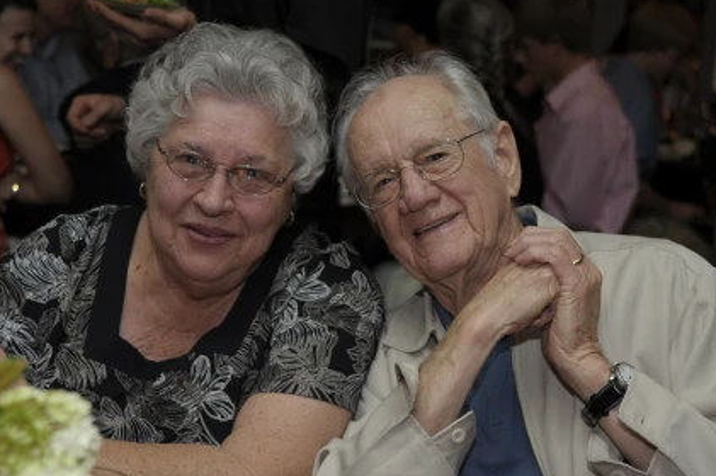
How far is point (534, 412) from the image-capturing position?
188 cm

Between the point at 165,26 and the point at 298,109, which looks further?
the point at 165,26

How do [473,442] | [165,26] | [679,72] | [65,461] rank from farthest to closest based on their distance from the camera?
1. [679,72]
2. [165,26]
3. [473,442]
4. [65,461]

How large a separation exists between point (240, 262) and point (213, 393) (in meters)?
0.20

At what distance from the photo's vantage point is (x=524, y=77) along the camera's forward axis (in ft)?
16.6

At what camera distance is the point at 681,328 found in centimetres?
186

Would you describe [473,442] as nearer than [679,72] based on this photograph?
Yes

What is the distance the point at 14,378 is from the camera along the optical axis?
839 mm

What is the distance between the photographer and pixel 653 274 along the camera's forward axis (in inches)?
74.9

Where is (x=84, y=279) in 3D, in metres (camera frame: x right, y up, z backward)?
(-0.43, -0.07, -2.12)

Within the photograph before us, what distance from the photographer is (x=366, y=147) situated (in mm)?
1993

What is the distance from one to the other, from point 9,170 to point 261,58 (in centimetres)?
247

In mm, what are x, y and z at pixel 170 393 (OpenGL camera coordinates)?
(-277, -230, -2001)

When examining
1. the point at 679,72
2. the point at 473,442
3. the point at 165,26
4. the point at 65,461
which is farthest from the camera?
the point at 679,72

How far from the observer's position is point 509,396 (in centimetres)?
193

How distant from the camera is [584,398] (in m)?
1.78

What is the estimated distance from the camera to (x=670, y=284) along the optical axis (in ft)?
6.19

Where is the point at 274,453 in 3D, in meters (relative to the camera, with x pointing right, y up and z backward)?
(-0.11, -0.29, -1.85)

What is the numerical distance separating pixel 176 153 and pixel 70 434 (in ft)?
3.93

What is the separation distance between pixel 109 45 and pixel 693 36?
2.89 m

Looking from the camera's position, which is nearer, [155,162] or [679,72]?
[155,162]

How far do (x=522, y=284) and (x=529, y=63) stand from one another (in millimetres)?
3037

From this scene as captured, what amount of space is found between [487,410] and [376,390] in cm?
16
